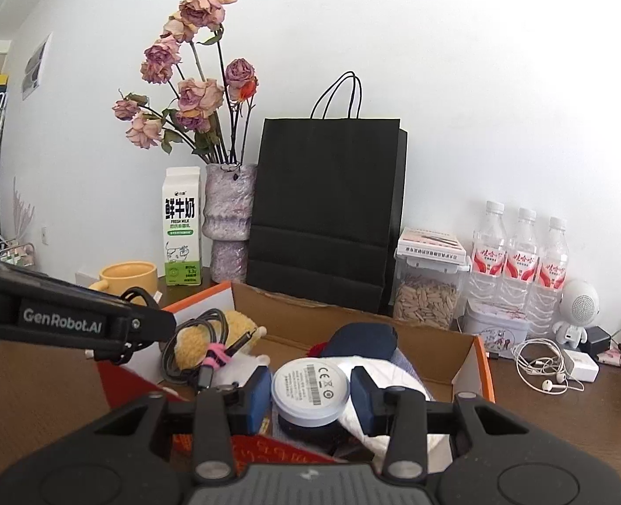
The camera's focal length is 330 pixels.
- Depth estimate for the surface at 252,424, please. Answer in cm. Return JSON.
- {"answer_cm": 8.6}
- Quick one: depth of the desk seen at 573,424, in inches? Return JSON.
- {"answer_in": 9.9}
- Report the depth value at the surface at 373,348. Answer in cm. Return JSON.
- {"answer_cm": 28.6}
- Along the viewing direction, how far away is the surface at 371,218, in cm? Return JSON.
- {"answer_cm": 49.7}
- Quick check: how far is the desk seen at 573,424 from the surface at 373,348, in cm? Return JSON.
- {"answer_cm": 28.0}
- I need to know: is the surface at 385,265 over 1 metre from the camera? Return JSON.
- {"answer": false}
